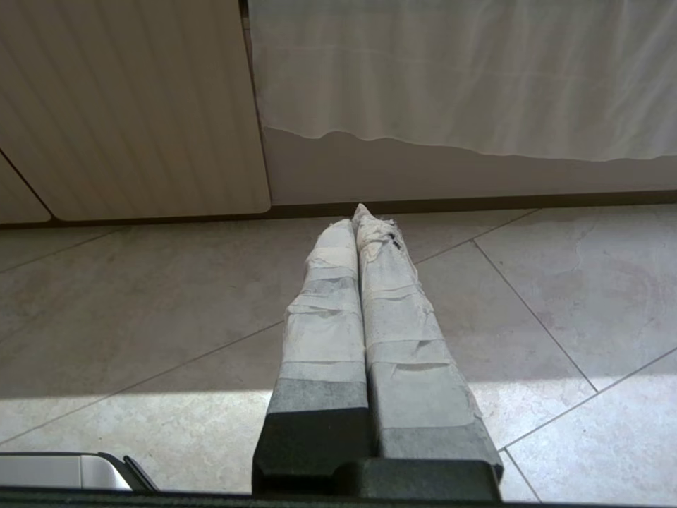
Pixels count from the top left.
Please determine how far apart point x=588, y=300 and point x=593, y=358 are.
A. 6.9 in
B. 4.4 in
B
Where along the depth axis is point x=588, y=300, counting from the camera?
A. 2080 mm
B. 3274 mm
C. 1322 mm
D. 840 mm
D
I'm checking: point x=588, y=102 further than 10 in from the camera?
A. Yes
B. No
A
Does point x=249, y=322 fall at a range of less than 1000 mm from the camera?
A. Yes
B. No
A
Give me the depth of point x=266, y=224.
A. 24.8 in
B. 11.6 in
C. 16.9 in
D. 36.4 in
D
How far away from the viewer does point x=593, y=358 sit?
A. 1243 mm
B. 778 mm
B
